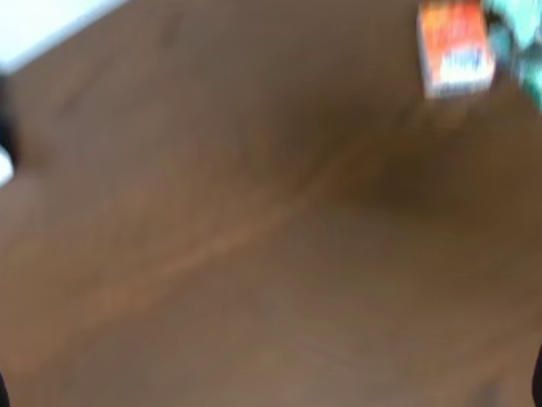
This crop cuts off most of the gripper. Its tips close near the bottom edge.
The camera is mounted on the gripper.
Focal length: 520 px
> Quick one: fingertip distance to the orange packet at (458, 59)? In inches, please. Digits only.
16
